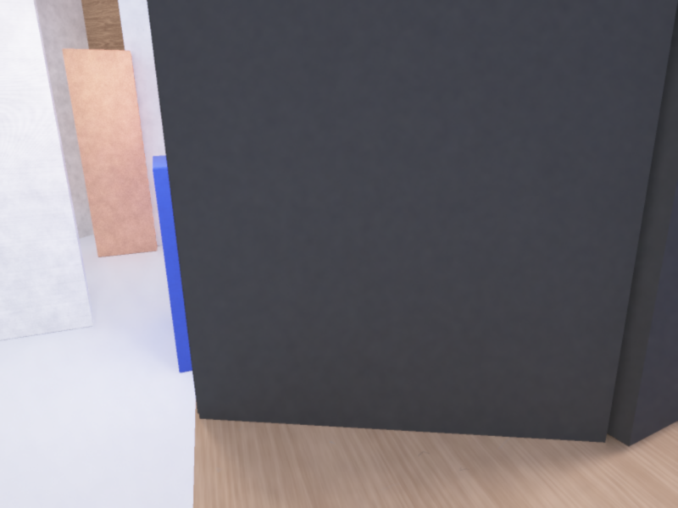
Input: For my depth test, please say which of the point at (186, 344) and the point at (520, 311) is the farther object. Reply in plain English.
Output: That's the point at (186, 344).
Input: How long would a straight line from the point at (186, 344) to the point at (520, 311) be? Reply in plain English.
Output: Approximately 144.7 cm.
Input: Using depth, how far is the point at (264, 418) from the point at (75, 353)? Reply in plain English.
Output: approx 171.9 cm
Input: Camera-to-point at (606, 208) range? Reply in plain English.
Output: 22.2 cm, roughly.
